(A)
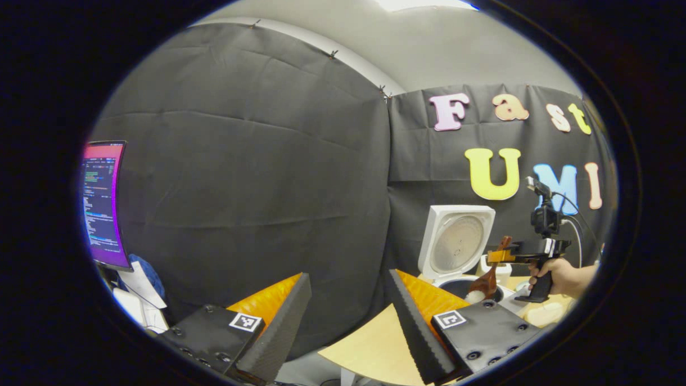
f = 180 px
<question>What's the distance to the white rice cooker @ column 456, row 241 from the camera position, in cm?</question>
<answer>~44.9 cm.</answer>
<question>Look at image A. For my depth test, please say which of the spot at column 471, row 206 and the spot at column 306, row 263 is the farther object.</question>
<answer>The spot at column 306, row 263.</answer>
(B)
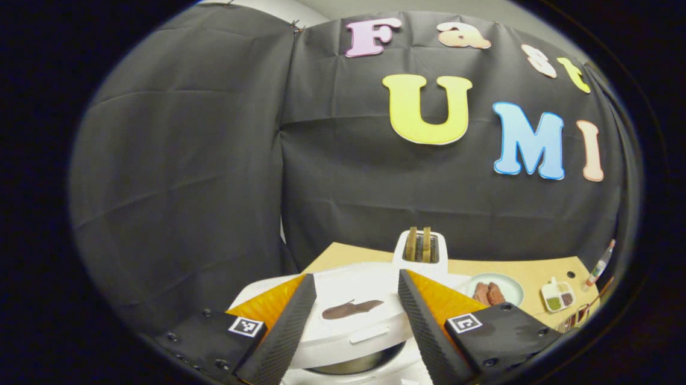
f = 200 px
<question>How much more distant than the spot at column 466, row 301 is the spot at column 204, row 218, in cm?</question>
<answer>~53.2 cm.</answer>
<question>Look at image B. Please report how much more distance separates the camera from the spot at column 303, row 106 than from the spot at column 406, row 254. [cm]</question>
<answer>~42.0 cm.</answer>
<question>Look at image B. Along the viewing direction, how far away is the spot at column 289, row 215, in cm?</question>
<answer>~98.8 cm.</answer>
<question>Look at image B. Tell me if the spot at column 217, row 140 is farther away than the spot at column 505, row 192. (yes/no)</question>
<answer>Yes.</answer>
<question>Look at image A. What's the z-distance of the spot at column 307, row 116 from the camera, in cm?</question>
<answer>~74.3 cm.</answer>
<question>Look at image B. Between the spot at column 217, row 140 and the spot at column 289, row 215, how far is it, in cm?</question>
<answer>~56.1 cm.</answer>
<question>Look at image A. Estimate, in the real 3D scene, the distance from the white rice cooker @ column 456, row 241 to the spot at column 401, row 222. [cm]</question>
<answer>~66.9 cm.</answer>
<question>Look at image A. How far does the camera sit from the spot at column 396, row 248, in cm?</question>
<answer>~110.4 cm.</answer>
